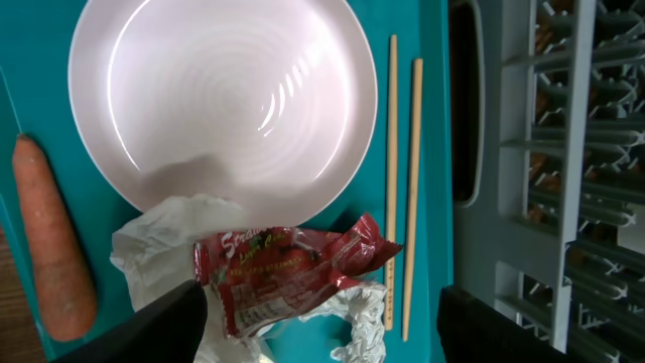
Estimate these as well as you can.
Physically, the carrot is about 12.0 centimeters in length.
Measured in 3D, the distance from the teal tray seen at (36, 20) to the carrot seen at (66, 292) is 16.3 centimeters.
